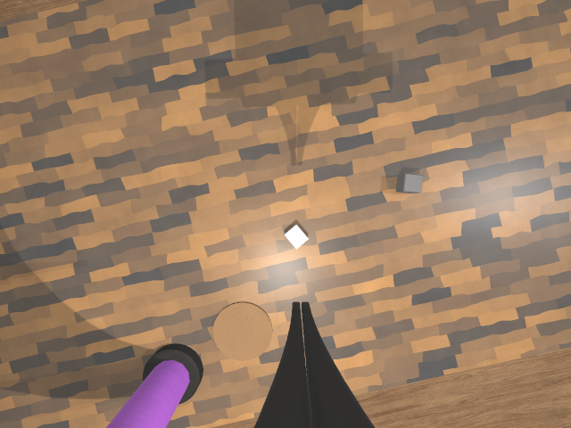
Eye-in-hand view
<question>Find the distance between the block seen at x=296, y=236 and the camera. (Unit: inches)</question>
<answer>14.8 in</answer>
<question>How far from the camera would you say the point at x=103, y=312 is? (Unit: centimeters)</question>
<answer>39.9 cm</answer>
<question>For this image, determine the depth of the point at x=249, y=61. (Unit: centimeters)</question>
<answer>38.5 cm</answer>
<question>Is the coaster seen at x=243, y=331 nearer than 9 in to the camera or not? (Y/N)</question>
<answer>N</answer>
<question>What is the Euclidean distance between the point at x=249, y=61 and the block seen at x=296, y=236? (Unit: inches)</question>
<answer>11.2 in</answer>
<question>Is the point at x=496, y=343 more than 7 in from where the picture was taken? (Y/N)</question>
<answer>Y</answer>
